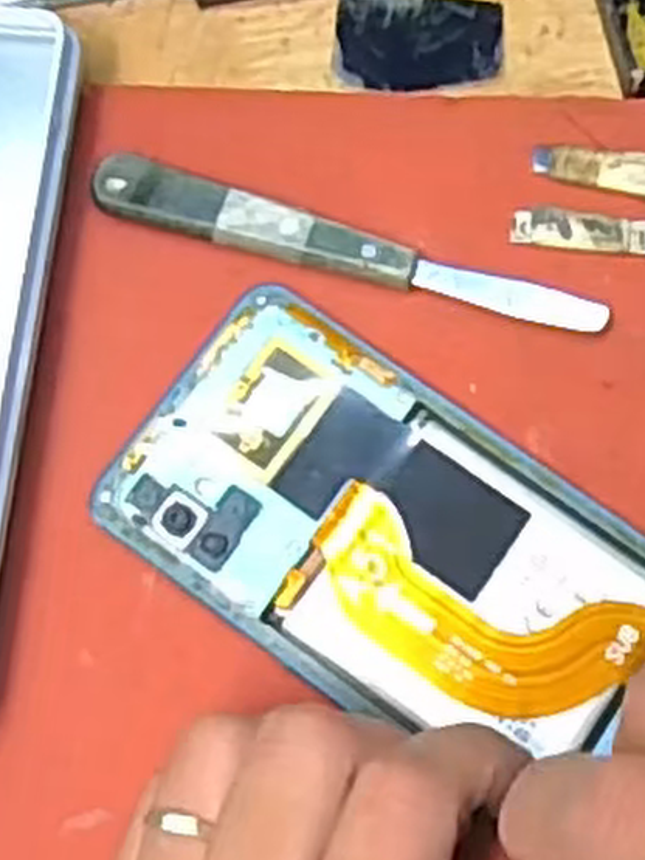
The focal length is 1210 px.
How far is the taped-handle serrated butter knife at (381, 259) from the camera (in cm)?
30.6
